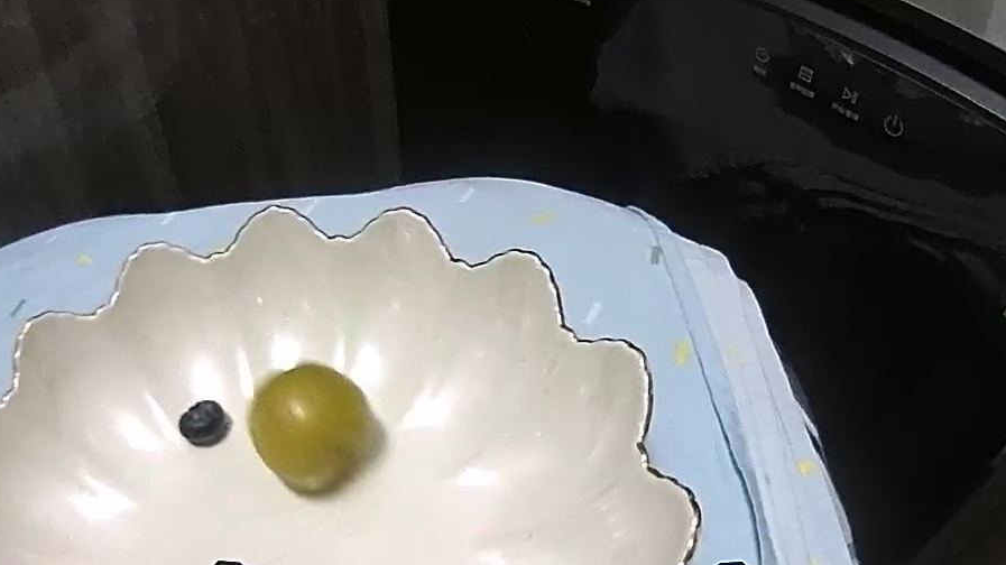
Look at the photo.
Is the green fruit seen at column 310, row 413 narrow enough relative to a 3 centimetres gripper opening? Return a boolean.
False
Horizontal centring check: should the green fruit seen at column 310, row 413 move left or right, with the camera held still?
right
